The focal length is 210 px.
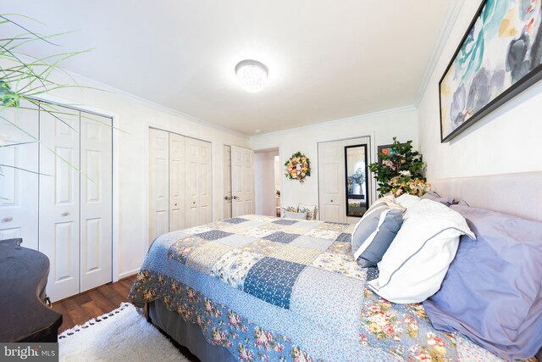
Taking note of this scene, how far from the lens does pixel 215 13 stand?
4.88 ft

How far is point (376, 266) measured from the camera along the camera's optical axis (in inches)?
45.7

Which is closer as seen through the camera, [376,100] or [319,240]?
[319,240]

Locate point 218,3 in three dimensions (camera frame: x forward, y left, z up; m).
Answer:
(1.41, 0.35, 1.21)

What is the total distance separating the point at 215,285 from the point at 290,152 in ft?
11.2

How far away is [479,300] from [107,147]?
3.38 metres

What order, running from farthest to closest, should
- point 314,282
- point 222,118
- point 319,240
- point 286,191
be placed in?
point 286,191, point 222,118, point 319,240, point 314,282

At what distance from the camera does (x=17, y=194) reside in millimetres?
1954

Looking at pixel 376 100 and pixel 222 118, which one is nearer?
pixel 376 100

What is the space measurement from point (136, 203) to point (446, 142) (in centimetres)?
352

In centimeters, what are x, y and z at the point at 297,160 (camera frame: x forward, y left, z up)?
(417, -54, 41)

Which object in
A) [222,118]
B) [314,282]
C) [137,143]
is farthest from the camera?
[222,118]

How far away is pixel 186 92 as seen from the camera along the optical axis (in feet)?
8.68

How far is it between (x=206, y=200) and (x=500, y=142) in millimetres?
3641

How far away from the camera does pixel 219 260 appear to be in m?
1.34

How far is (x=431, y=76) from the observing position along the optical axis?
217 cm

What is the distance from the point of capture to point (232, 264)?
1273mm

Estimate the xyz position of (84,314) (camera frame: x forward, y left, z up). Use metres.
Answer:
(1.96, 1.76, -1.25)

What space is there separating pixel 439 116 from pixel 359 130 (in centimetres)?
166

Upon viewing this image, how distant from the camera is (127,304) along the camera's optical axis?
2076mm

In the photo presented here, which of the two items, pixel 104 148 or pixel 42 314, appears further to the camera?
pixel 104 148

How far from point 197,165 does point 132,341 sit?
8.32 ft

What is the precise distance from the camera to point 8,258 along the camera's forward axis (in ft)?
3.45
